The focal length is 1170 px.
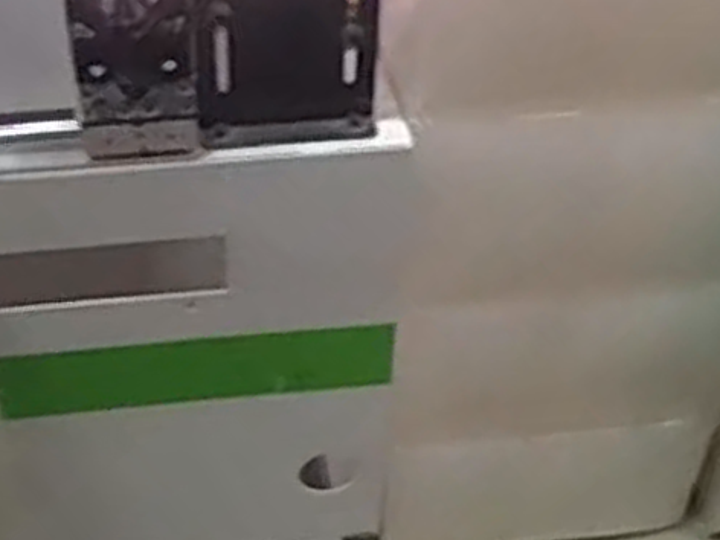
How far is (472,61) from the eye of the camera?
118.9cm

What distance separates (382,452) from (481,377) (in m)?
0.171

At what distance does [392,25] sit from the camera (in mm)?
1151

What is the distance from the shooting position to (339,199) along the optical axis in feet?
4.031

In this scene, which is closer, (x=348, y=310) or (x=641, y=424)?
(x=348, y=310)

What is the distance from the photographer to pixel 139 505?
4.698ft

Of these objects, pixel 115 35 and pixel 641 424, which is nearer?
pixel 115 35

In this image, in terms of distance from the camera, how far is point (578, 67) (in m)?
1.198

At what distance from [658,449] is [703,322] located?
25.3 centimetres

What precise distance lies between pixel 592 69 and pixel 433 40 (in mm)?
164

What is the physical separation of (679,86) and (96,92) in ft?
1.884

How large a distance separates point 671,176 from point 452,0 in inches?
12.05

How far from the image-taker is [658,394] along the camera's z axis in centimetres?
151.0

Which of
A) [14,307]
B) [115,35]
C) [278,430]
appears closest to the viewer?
[115,35]

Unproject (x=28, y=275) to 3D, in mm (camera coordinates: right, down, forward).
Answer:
(-345, 6, 1214)

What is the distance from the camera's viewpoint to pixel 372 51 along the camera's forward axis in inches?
45.99

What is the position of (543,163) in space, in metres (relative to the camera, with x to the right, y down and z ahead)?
(0.190, -0.109, 1.232)

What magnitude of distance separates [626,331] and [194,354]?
510mm

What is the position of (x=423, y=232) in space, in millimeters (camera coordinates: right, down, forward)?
(68, -39, 1268)

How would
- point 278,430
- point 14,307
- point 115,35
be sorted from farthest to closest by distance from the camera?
point 278,430, point 14,307, point 115,35

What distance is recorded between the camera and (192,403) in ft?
4.473

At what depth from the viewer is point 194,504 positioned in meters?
1.470

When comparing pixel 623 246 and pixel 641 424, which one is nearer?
pixel 623 246
